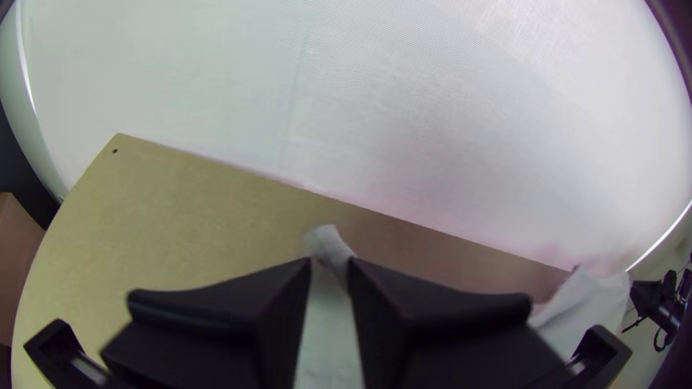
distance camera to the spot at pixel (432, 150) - 192 millimetres
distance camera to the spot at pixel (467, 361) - 33 millimetres
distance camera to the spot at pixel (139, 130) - 216 millimetres
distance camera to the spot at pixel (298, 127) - 197 millimetres
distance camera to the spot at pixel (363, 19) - 124 millimetres
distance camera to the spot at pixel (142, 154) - 206 millimetres
